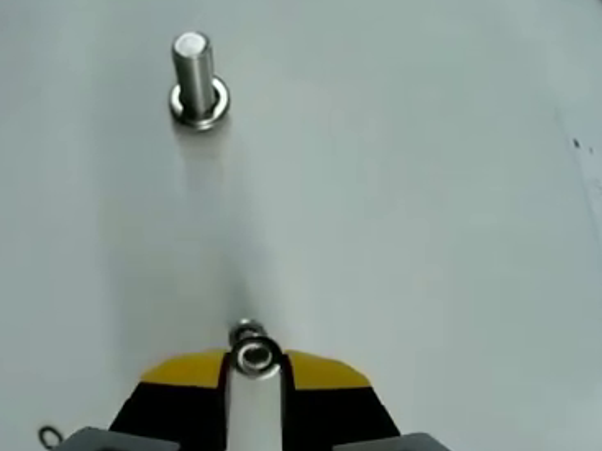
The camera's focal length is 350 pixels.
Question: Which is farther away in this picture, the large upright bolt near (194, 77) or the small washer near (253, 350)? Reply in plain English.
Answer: Given the large upright bolt near (194, 77) and the small washer near (253, 350), the farther one from the lens is the large upright bolt.

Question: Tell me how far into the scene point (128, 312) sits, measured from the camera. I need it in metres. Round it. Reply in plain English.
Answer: From where the picture was taken, point (128, 312) is about 0.17 m away.

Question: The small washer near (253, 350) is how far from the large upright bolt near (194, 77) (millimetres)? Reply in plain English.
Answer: Measured point to point, the large upright bolt near (194, 77) and the small washer near (253, 350) are 126 mm apart.

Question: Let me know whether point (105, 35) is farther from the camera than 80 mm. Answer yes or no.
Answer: Yes.

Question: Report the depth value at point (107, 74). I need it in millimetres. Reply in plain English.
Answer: The range from the camera to point (107, 74) is 193 mm.

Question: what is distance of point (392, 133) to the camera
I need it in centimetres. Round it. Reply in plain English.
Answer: Looking through the camera, point (392, 133) is about 22 cm away.

